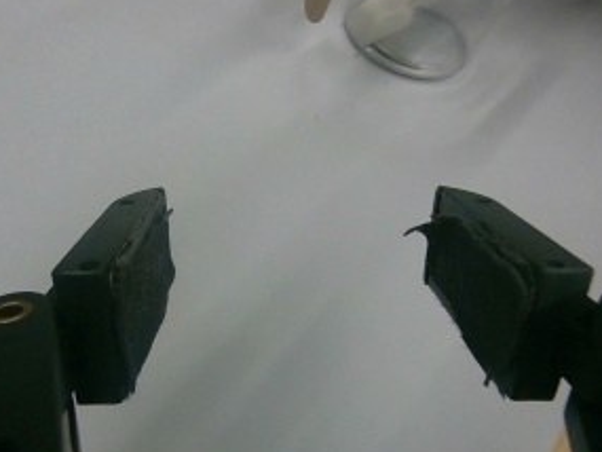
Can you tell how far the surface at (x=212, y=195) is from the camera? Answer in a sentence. The camera is separated from the surface at (x=212, y=195) by 0.195 m.
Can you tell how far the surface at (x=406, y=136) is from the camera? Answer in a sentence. The camera is separated from the surface at (x=406, y=136) by 0.239 m.
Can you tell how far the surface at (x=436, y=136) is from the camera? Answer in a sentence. The camera is separated from the surface at (x=436, y=136) by 0.244 m.
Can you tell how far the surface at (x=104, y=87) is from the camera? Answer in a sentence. The camera is separated from the surface at (x=104, y=87) by 0.209 m.
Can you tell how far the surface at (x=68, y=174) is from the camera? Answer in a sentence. The camera is separated from the surface at (x=68, y=174) by 0.184 m.
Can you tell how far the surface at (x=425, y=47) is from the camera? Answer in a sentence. The camera is separated from the surface at (x=425, y=47) by 0.270 m.
